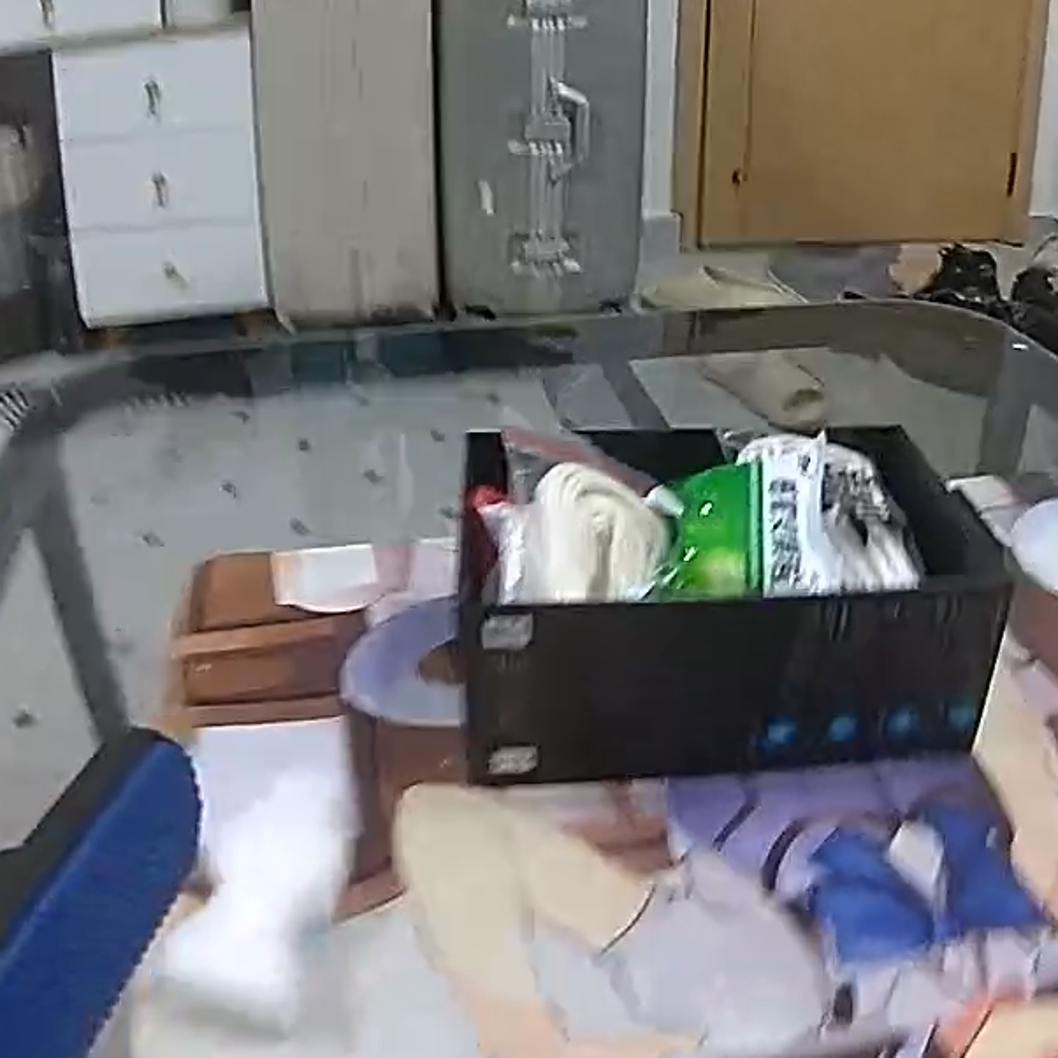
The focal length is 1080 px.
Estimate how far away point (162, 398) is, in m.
0.67
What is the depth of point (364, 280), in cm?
178.4
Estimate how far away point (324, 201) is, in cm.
170.5
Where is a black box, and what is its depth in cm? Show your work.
Location: (572, 693)
Endpoints: (461, 628), (1009, 582)
Apparent size = sqrt((1009 - 461)^2 + (628 - 582)^2) = 550 px
Actual size: about 16.9 cm
Depth = focal length * actual size / apparent size = 1080 * 16.9 / 550 = 33.2 cm
